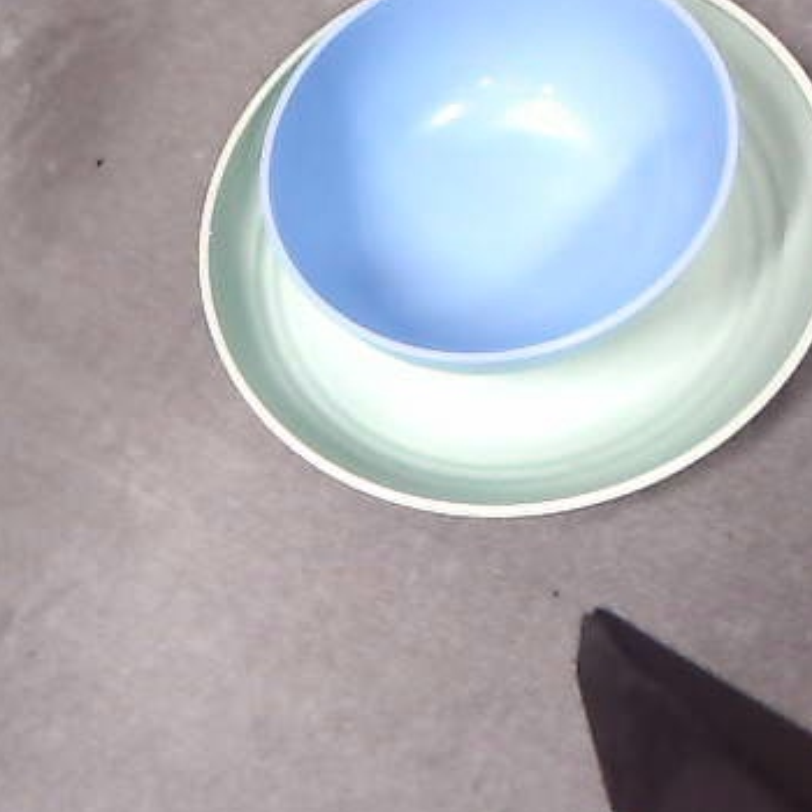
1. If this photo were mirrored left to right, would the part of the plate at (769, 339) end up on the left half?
yes
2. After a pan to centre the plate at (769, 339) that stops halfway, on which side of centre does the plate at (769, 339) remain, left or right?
right
